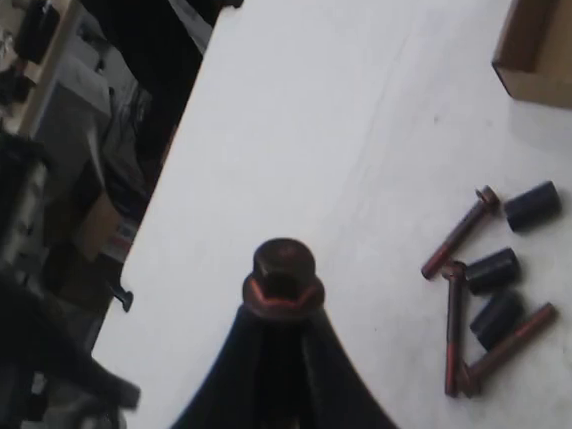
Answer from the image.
farther target (the copper bolt seen at (284,271), pixel (362,301)): pixel (362,301)
pixel (491,357) z distance from camera: 305 mm
pixel (571,50) vs pixel (221,277) nearer camera: pixel (571,50)
pixel (155,391) distance from lens: 536 mm
pixel (225,32) camera range: 697 mm
